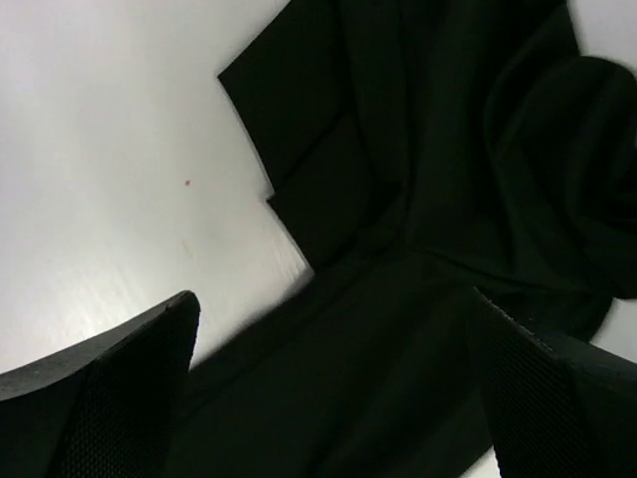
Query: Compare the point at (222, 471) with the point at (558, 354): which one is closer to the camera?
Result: point at (558, 354)
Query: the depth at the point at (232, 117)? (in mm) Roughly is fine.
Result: 340
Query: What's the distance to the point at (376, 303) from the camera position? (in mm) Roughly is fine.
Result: 364
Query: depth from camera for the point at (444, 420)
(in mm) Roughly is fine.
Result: 383
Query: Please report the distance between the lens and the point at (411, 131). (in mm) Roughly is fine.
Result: 350
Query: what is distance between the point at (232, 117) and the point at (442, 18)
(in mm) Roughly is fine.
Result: 172
